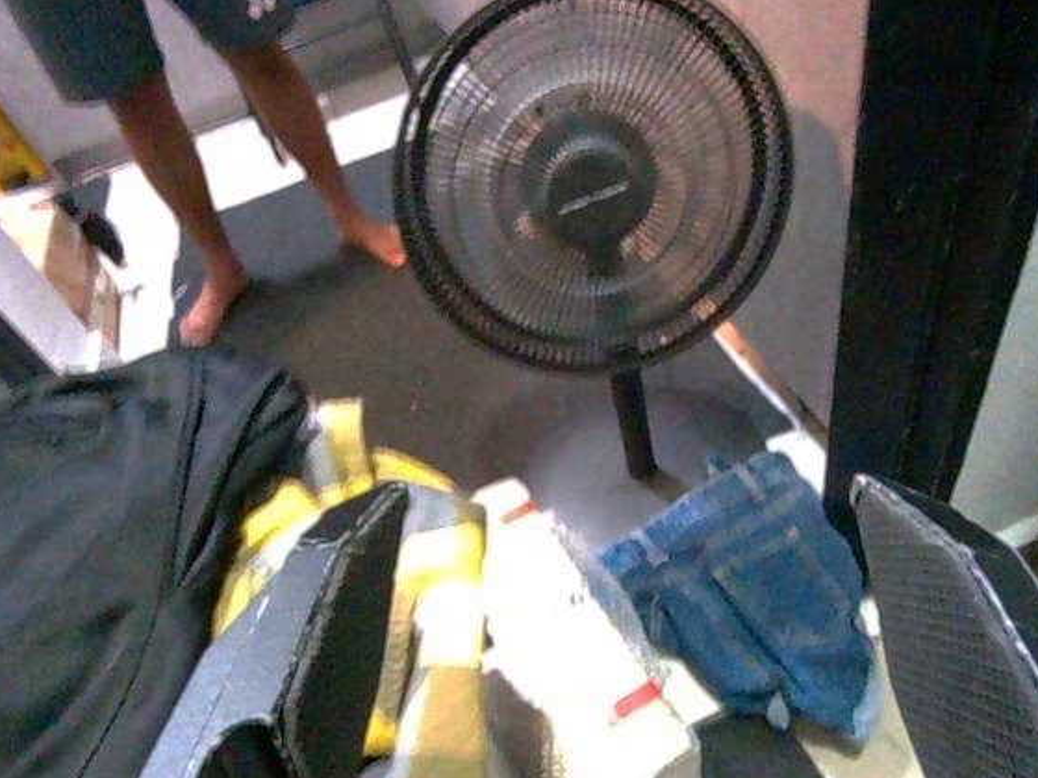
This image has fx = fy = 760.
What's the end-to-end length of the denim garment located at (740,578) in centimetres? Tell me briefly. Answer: Probably 29.4 centimeters.
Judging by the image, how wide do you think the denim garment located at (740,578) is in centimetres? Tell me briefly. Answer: Approximately 19.7 centimeters.
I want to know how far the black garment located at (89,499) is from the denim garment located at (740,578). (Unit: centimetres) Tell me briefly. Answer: Somewhere around 64.0 centimeters.
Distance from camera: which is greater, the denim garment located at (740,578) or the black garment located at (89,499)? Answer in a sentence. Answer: The denim garment is more distant.
